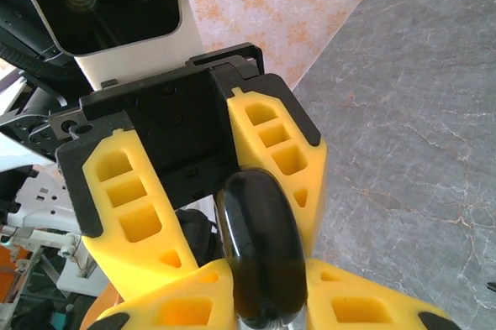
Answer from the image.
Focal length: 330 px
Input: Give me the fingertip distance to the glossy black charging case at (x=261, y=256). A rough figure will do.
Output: approximately 2 cm
